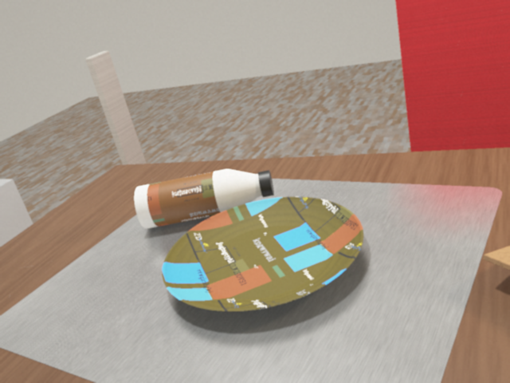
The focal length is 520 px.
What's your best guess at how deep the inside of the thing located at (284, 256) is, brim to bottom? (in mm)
16
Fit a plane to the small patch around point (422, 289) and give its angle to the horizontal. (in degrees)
0
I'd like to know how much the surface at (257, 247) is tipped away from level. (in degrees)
0
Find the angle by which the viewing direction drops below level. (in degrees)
24
